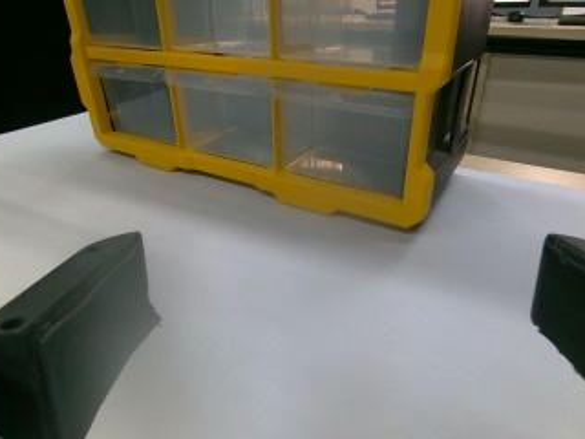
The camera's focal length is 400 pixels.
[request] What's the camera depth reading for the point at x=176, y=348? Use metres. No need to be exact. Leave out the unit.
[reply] 0.22
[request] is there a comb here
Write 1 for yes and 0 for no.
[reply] 0
